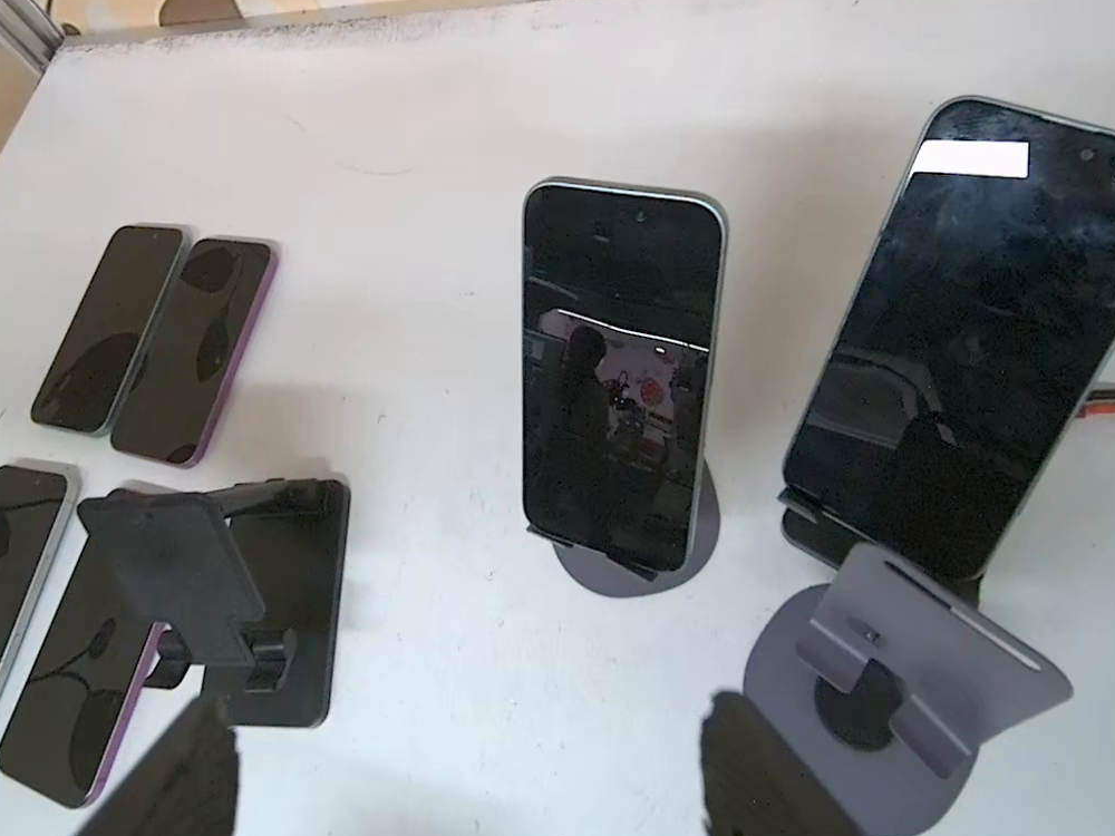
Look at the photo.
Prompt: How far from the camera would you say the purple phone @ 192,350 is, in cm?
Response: It's about 49.7 cm away.

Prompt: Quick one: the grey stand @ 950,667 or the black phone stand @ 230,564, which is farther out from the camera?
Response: The black phone stand lies farther out.

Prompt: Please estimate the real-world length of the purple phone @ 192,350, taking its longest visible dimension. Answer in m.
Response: About 0.147 m.

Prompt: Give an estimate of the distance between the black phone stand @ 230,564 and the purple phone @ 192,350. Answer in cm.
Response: About 21.1 cm.

